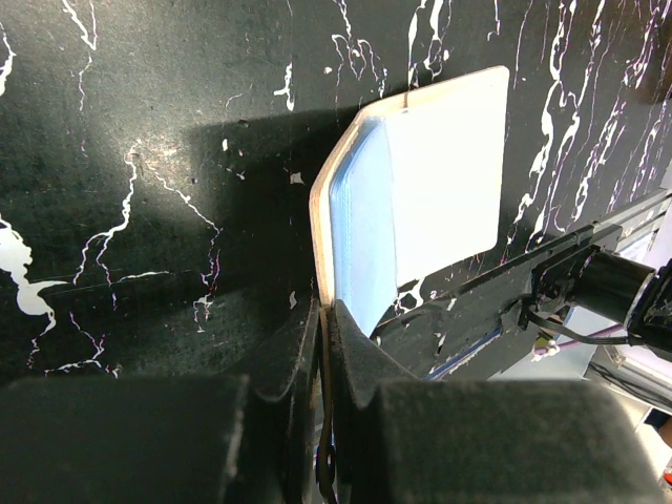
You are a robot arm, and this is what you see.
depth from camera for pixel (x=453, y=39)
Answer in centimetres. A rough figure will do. Its depth is about 19 centimetres.
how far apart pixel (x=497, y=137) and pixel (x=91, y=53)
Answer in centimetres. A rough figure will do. That's roughly 20 centimetres.
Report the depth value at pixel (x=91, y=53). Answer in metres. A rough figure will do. About 0.11 metres.
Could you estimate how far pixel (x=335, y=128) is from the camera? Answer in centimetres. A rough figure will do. 17 centimetres.
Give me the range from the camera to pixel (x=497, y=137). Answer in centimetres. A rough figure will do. Roughly 23 centimetres from the viewpoint.
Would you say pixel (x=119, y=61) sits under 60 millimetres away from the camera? No.
